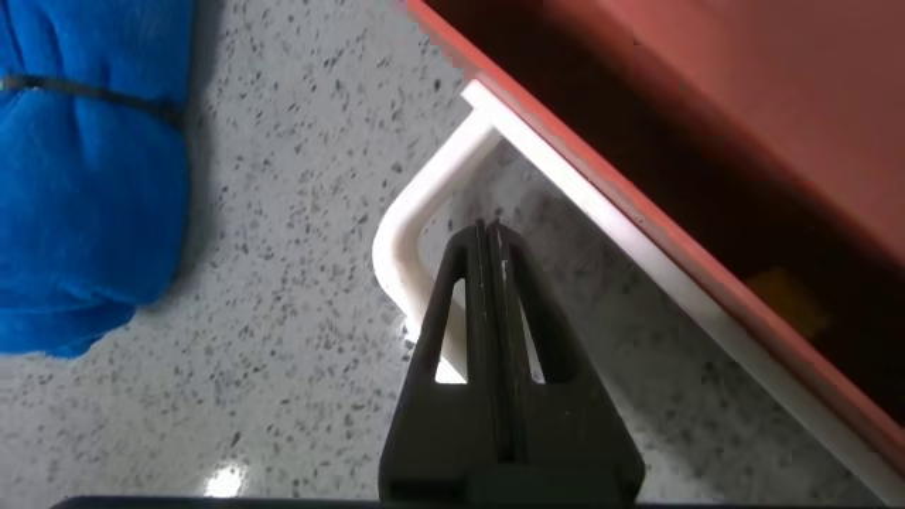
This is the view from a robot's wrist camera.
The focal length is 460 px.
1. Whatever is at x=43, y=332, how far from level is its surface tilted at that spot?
43 degrees
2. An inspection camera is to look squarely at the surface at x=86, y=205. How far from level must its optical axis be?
26 degrees
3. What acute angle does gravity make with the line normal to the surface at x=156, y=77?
82 degrees
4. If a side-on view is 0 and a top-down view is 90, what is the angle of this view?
72 degrees
